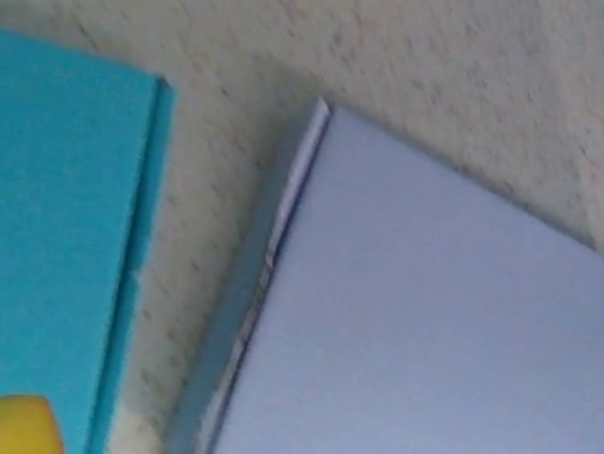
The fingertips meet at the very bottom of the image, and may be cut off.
Distance from the claw tips to the paper box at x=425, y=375 is estimated at 18 centimeters.
